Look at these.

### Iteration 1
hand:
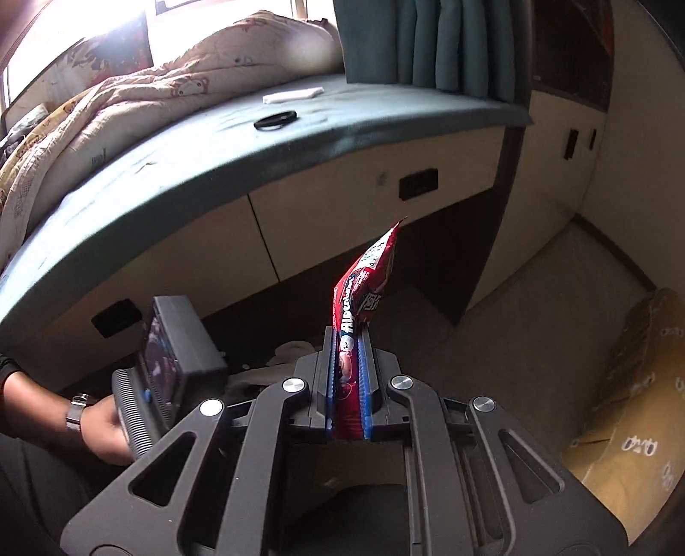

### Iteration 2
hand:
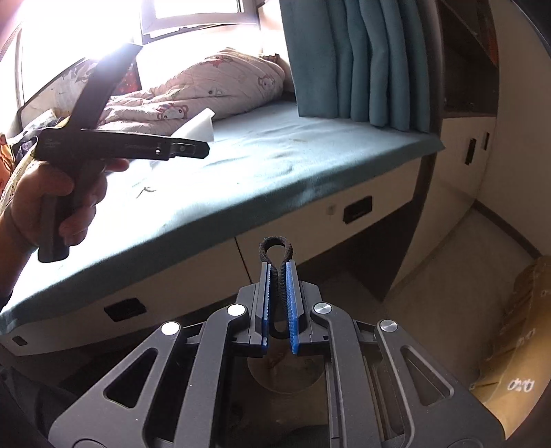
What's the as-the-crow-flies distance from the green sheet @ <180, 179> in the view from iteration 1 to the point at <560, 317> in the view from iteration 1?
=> 1.303 m
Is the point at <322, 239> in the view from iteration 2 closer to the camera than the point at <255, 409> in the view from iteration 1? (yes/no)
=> No
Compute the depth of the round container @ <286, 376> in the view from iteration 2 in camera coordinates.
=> 0.639 m
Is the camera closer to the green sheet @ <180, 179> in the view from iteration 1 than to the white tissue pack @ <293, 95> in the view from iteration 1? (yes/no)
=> Yes
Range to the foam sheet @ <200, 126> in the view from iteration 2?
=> 0.211 m
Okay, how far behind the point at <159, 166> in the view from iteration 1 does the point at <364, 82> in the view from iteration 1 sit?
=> 0.228 m
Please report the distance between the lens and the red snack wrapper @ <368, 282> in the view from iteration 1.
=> 0.123 m
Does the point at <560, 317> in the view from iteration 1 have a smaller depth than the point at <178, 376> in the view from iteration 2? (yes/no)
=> No
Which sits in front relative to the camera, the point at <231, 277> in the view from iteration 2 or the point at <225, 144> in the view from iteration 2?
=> The point at <231, 277> in the view from iteration 2
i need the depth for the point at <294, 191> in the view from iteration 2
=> 0.258 m
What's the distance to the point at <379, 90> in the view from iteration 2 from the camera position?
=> 0.369 m
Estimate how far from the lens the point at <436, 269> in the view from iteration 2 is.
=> 0.909 m
